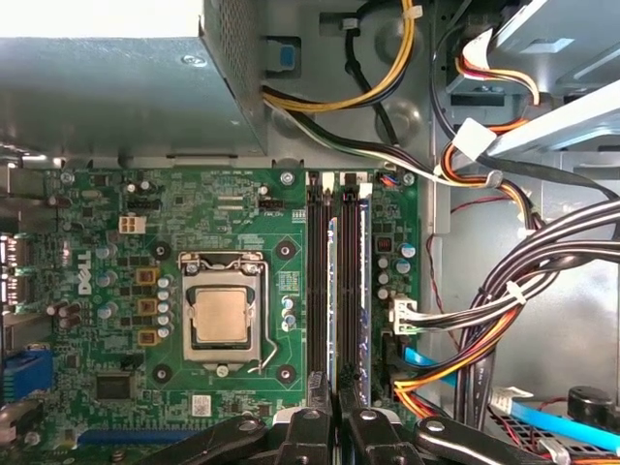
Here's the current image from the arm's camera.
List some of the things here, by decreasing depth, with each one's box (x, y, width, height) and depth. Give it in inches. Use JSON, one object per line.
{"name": "green computer motherboard", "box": [0, 168, 419, 297], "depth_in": 9.0}
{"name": "metal drive bracket", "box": [453, 80, 167, 89], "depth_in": 4.2}

